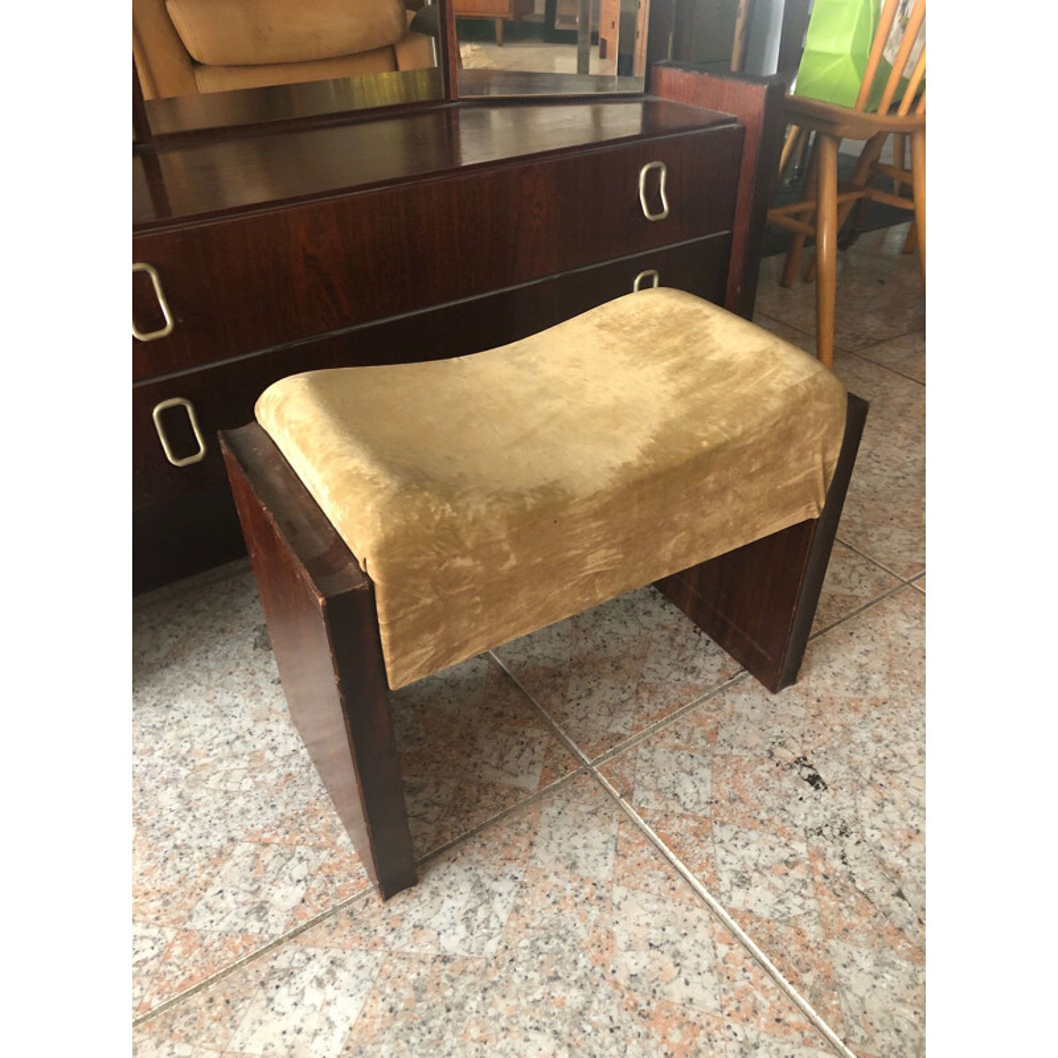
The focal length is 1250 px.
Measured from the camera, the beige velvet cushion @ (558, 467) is 104.9cm away.
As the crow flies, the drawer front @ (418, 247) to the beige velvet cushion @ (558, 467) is 41.7cm.
